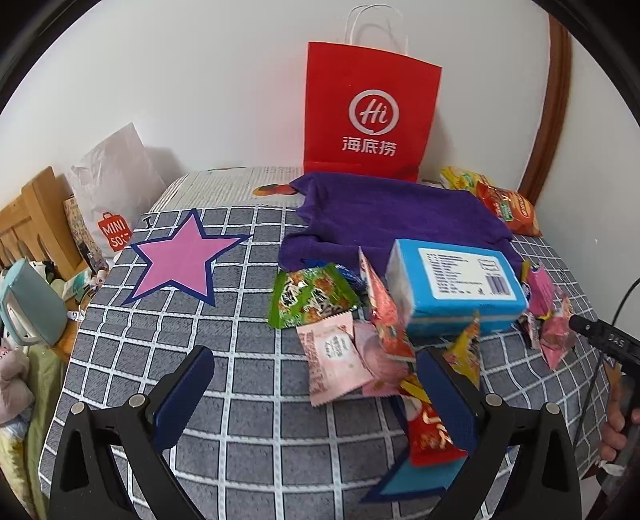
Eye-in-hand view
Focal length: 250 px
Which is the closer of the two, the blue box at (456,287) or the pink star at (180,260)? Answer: The blue box is closer to the camera.
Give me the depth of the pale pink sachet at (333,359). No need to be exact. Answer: The depth is 0.19 meters.
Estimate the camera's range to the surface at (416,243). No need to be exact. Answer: Roughly 0.24 meters.
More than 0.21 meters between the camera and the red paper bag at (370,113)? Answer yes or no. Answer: yes
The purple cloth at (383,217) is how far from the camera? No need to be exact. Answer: Approximately 0.37 meters.
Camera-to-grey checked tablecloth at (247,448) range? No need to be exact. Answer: Estimated at 0.15 meters.
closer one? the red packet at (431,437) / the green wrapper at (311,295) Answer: The red packet is closer to the camera.
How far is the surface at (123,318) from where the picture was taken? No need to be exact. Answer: 0.21 meters from the camera.
